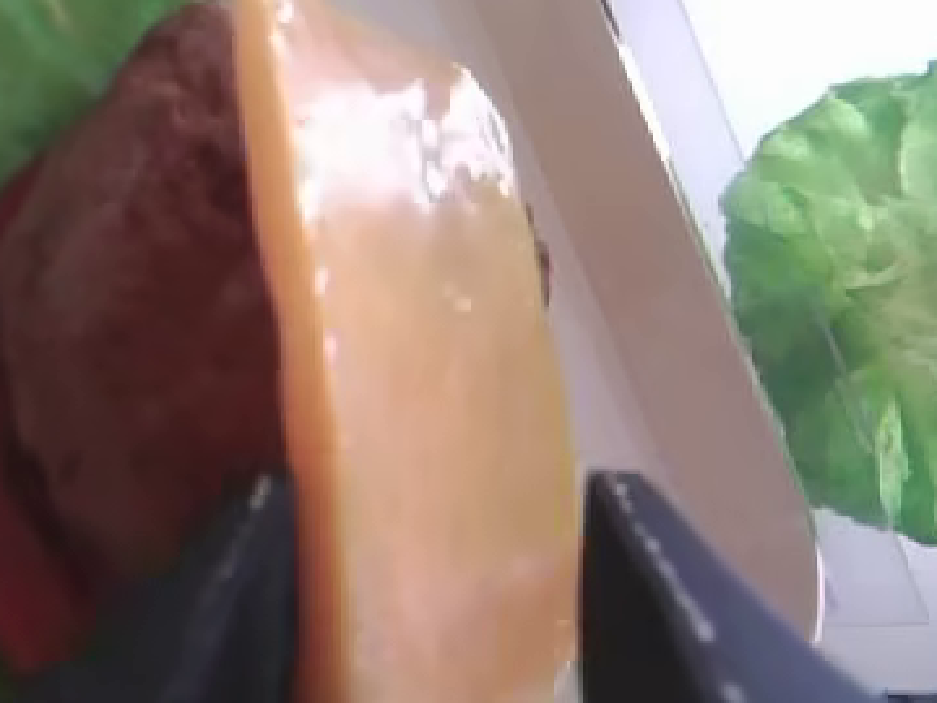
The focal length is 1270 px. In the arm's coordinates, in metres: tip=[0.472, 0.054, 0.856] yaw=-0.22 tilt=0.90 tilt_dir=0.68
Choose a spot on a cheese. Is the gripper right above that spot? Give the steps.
Cheese: at (391, 339)
Where the gripper would land: (443, 523)
Error right in the picture ~ -0.010 m
Error up in the picture ~ 0.016 m
Picture right, in the arm's axes = (cos(yaw), sin(yaw)) = (cos(-0.22), sin(-0.22)) = (0.976, -0.218)
Picture up, in the arm's axes = (-sin(yaw), cos(yaw)) = (0.218, 0.976)
Move = error right * picture right + error up * picture up = -0.010 * (0.976, -0.218) + 0.016 * (0.218, 0.976) = (-0.006, 0.018) m
Target = tip + move = (0.472, 0.054) + (-0.006, 0.018) = (0.466, 0.072) m
Distance to move = sqrt((-0.006)**2 + 0.018**2) = 0.019 m
Lined up (within 0.02 m)? 0.019 < 0.02, so yes
